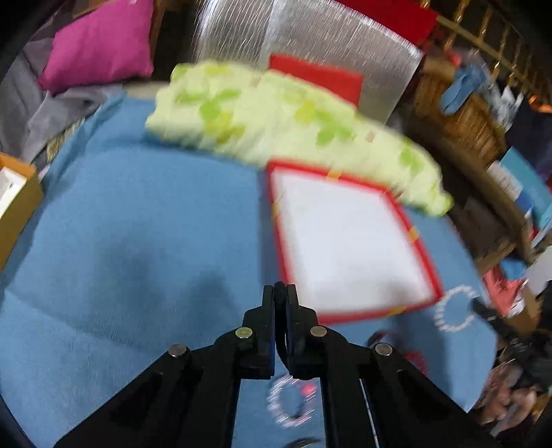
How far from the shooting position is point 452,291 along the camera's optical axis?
1.049 feet

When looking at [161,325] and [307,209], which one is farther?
[307,209]

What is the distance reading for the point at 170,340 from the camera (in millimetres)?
156

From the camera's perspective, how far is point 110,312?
0.15m

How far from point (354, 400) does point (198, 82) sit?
1.476ft

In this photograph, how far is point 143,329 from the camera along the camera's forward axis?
15.2cm

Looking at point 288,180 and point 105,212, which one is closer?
point 105,212

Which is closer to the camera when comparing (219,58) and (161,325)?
(161,325)

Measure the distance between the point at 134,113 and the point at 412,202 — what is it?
0.69m

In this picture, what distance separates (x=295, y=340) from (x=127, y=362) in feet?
0.53

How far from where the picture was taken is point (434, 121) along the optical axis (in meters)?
0.55

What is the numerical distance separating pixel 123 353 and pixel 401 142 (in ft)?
2.03

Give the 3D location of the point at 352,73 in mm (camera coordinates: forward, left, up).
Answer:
(685, -337, 724)

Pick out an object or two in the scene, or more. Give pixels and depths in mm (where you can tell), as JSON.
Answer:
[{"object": "green flowered pillow", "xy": [283, 116], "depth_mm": 323}, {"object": "white bead bracelet", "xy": [455, 308]}, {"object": "sparkly bracelet", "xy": [292, 401]}, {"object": "orange box", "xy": [17, 196]}, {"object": "pink cushion", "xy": [100, 41]}]

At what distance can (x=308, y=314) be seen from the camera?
9.0 centimetres

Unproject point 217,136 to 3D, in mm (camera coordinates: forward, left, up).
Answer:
(308, 94, 163)

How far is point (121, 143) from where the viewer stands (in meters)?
0.30

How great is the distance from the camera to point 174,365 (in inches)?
2.16
